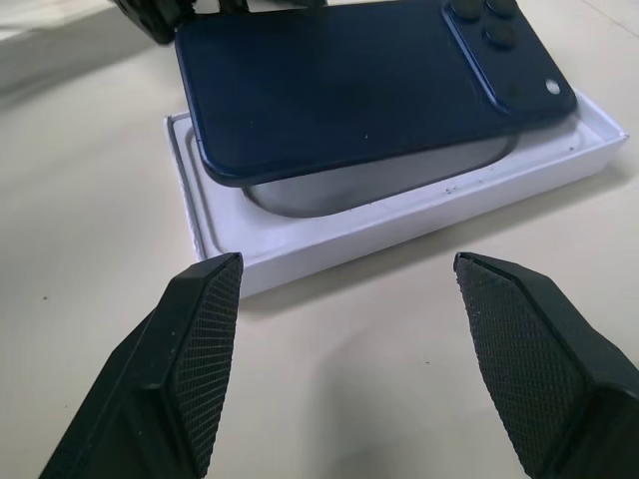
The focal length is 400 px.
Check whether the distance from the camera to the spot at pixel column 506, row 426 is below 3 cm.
No
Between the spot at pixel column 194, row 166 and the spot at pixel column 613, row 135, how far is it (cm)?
18.1 cm
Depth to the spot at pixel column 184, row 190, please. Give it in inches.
6.0 in
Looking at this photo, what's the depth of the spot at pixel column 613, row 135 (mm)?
169 mm
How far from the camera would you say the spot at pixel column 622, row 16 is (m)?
0.244 m
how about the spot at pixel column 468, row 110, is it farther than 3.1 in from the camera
Yes
